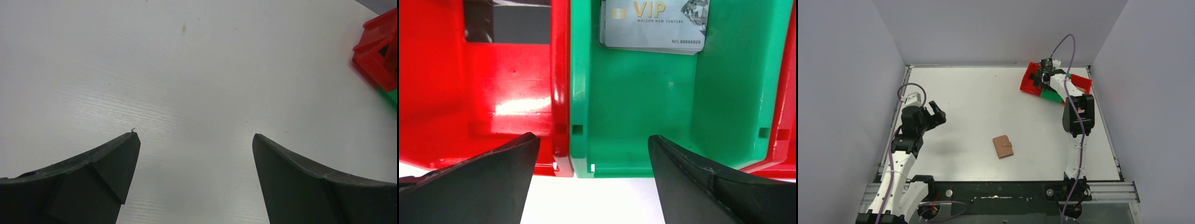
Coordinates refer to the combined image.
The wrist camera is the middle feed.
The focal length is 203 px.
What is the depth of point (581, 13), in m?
0.10
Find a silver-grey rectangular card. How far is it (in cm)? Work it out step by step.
Pixel: (654, 23)
Edge pixels: (600, 27), (705, 27)
Apparent span = 705 − 600 = 105 px
Real span ≈ 8.9 cm
Distance = focal length × real span ÷ apparent span = 203 × 8.9 ÷ 105 = 17.2 cm
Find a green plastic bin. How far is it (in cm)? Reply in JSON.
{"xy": [579, 70], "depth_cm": 11.0}
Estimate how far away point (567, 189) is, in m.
0.21
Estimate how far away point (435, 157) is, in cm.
15.3
